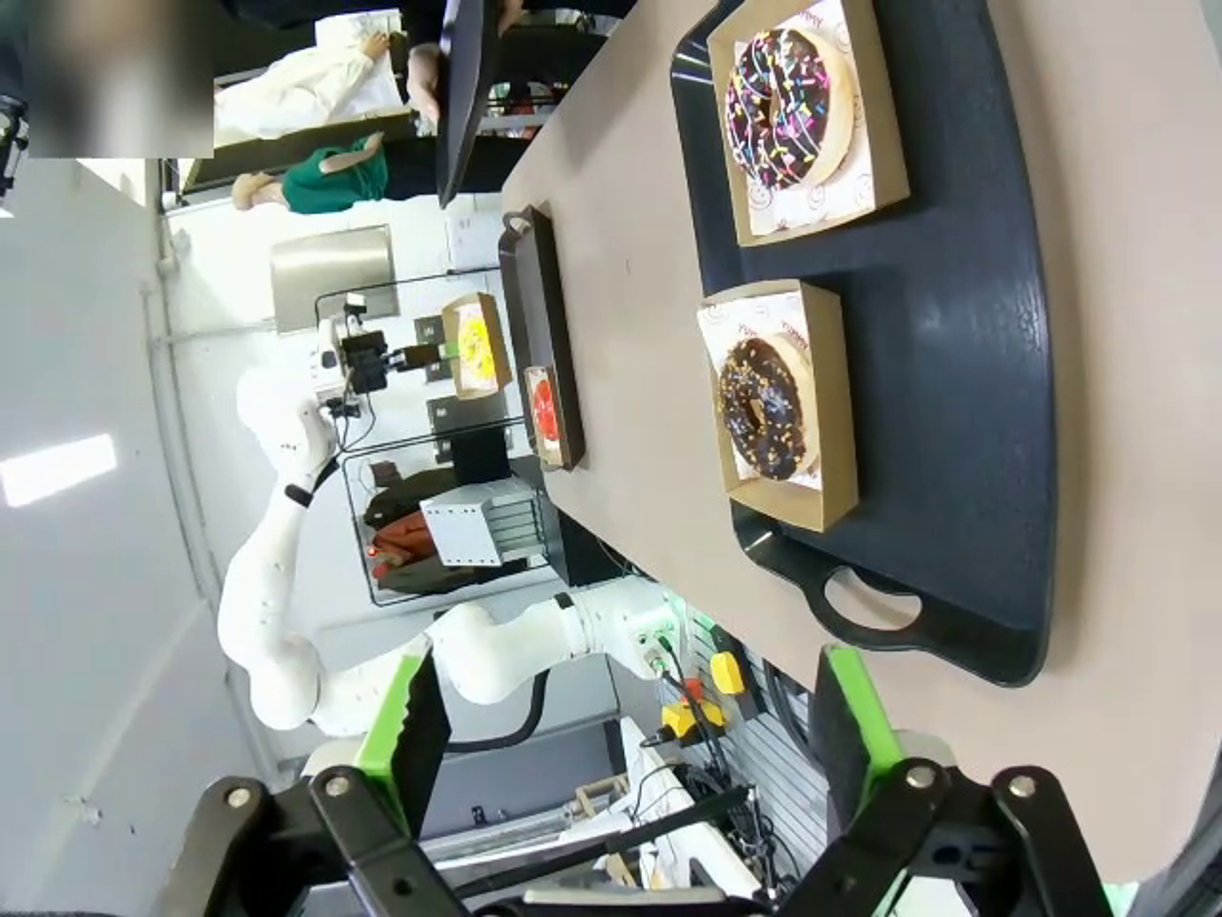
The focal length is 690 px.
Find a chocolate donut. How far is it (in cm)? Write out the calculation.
Location: (766, 383)
Endpoints: (762, 340), (771, 479)
Span in the image = √((771 - 762)² + (479 - 340)²) = 139 px
Real span ≈ 9.0 cm
Depth = focal length · real span / span in the image = 690 · 9.0 / 139 = 44.7 cm
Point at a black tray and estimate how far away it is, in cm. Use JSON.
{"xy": [936, 277], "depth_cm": 30.4}
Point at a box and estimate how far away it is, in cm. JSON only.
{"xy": [867, 182], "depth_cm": 29.8}
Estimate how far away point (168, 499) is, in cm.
334.2
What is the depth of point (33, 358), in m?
2.02
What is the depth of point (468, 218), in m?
4.10
